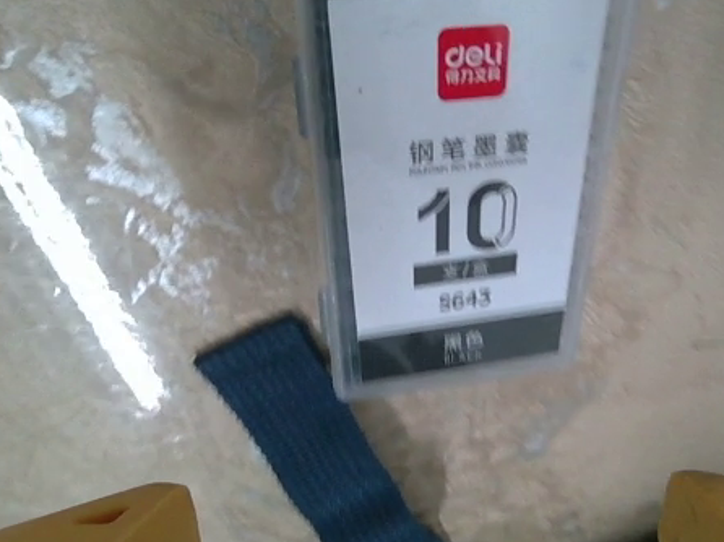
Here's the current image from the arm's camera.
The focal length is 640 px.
Question: Test item: indicate whether the dark strap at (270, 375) is located left or right of the gripper.
Answer: Left, that's it.

Question: what depth is the dark strap at
Measure in mm.
Answer: I'd estimate 139 mm.

